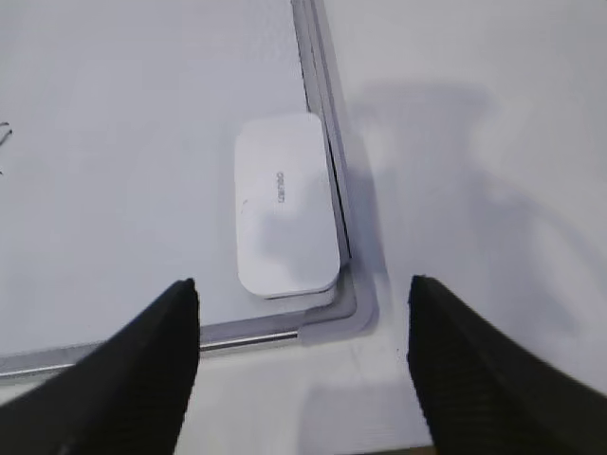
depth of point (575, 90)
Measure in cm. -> About 33.5 cm.
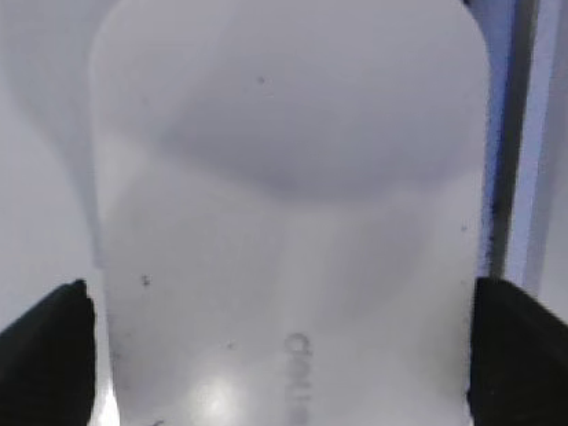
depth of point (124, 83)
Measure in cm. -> About 10.0 cm.
